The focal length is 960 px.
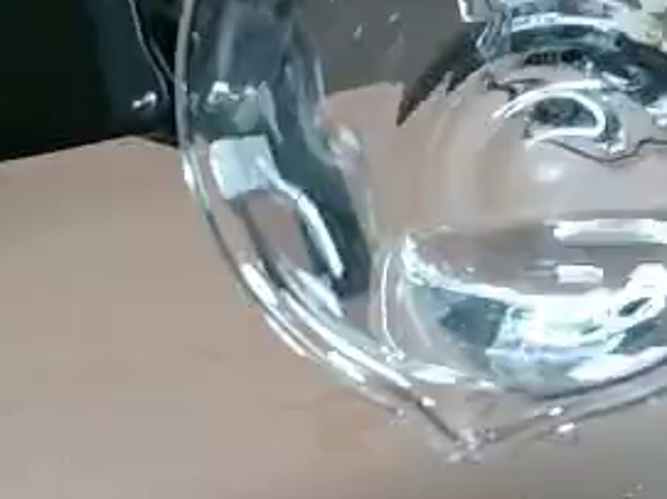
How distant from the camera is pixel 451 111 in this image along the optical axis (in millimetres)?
235

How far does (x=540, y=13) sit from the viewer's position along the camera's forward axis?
21.4cm

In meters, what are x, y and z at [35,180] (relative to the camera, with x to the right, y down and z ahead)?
(-0.345, -0.079, 1.163)

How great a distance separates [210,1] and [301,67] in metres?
0.03

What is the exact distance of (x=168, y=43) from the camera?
0.735 feet

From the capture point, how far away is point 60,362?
64.5 centimetres

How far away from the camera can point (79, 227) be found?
0.94 m

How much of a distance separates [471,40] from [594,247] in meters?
0.07

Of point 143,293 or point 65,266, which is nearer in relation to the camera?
point 143,293

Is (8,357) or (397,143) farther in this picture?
(8,357)

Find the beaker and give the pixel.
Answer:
(525,210)

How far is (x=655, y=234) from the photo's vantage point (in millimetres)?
183

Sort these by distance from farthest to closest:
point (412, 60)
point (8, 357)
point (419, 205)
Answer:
1. point (8, 357)
2. point (412, 60)
3. point (419, 205)

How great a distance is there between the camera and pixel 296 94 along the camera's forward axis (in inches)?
8.84

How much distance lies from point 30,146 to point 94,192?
25.8 centimetres

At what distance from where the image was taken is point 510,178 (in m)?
0.20

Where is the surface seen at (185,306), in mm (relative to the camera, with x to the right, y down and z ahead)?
(-105, 42, 701)

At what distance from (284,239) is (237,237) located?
0.102ft
